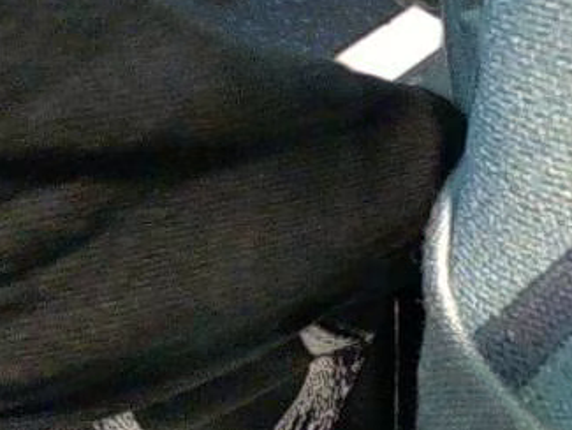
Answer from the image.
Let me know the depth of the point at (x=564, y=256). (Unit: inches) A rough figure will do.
The estimated depth of the point at (x=564, y=256) from the camera is 2 inches.
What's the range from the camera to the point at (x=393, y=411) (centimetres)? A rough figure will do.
In camera coordinates, the point at (x=393, y=411) has a depth of 7 centimetres.
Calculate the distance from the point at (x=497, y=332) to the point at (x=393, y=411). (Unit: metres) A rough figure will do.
The direct distance between the point at (x=497, y=332) and the point at (x=393, y=411) works out to 0.02 metres.
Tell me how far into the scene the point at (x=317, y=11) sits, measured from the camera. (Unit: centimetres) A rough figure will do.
The distance from the camera to the point at (x=317, y=11) is 93 centimetres.
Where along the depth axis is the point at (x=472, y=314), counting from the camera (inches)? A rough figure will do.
From the lens, the point at (x=472, y=314) is about 2 inches away.
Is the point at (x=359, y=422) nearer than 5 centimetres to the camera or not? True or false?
false
